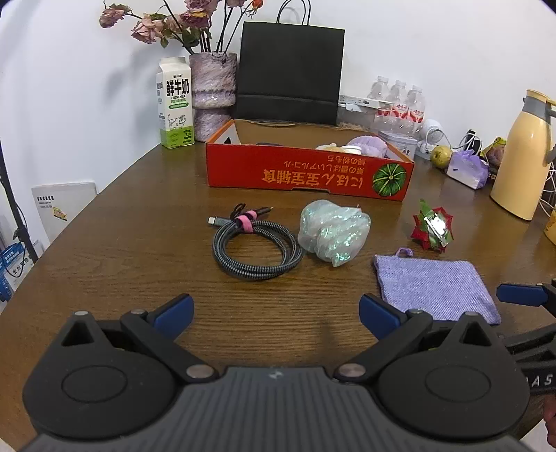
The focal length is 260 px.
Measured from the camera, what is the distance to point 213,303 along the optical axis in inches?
8.26

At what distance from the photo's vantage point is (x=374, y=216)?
1.155 feet

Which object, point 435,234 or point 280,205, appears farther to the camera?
point 280,205

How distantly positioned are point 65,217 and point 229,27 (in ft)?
3.217

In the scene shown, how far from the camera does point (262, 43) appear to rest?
508mm

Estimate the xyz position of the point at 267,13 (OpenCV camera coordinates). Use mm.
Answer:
(-25, -611, 533)

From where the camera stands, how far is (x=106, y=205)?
0.339 m

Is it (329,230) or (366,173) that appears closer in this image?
(329,230)

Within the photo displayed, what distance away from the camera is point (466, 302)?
8.17 inches

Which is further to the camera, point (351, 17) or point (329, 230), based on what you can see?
point (351, 17)

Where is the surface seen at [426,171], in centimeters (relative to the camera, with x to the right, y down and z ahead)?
(38.8, -15.7, 58.2)

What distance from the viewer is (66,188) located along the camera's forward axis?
30.70 inches

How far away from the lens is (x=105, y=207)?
332 mm

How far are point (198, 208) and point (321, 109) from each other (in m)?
0.434

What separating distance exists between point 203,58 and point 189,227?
0.463 m

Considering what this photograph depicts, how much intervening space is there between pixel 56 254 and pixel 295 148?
1.167 ft

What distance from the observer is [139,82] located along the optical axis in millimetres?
622

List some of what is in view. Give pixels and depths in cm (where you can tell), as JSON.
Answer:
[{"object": "black paper bag", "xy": [288, 73], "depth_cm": 54.9}, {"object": "green fruit", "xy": [440, 156], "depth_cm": 59.9}, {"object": "milk carton", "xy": [176, 104], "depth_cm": 53.7}, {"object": "coiled grey cable", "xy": [255, 243]}, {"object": "red cardboard box", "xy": [306, 174], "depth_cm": 38.0}, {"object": "flat purple pouch", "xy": [434, 287], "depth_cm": 22.8}]
